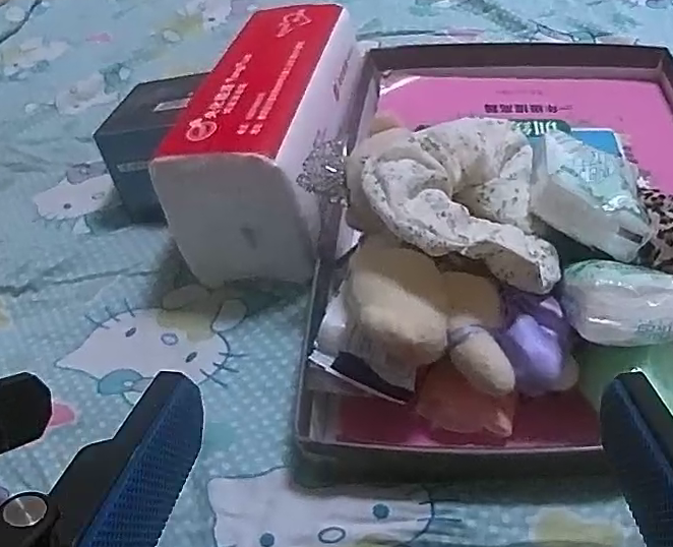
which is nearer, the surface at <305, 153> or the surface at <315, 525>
the surface at <315, 525>
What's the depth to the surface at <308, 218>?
31.6 cm
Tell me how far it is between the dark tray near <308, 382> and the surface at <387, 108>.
23.2 cm
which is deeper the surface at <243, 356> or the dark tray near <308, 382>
the surface at <243, 356>
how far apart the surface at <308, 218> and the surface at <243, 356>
7.9 cm
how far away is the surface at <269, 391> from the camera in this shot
30.5 cm
